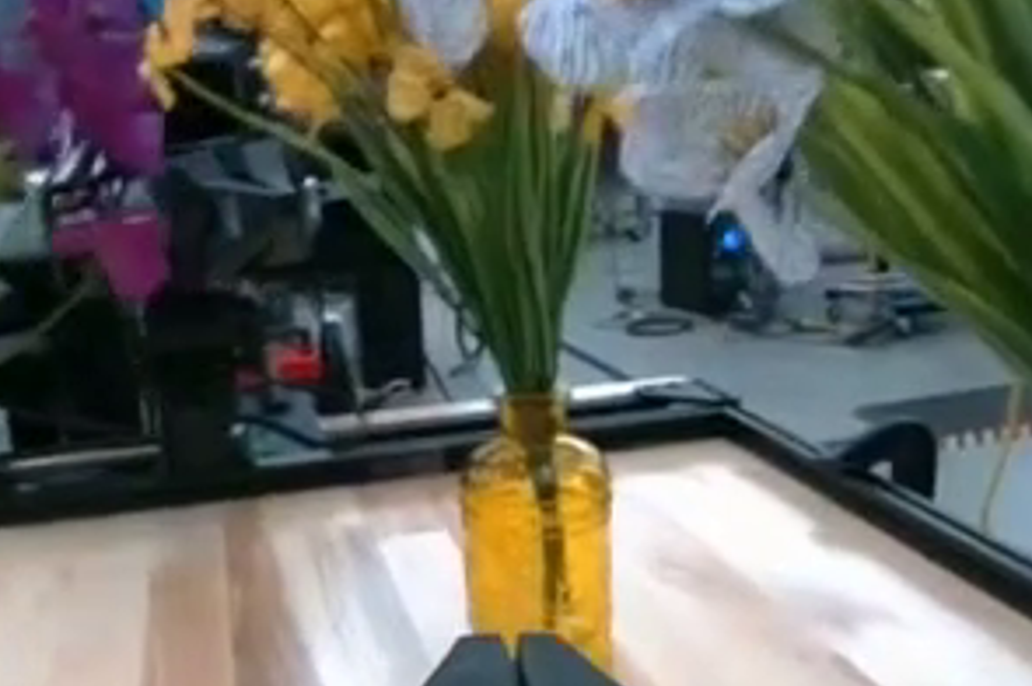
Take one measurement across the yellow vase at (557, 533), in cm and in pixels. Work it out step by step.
True size ≈ 6.5 cm
Opposite edges: (467, 533), (610, 533)
Size in pixels = 610 - 467 = 143 px
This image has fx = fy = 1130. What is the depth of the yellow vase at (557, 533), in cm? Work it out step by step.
Distance = focal length × true size / size in pixels = 1130 × 6.5 / 143 = 51.4 cm
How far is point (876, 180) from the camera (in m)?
0.198
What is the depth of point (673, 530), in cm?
71.5
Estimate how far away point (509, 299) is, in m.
0.477
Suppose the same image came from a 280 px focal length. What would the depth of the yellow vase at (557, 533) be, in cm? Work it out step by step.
Distance = focal length × true size / size in pixels = 280 × 6.5 / 143 = 12.7 cm
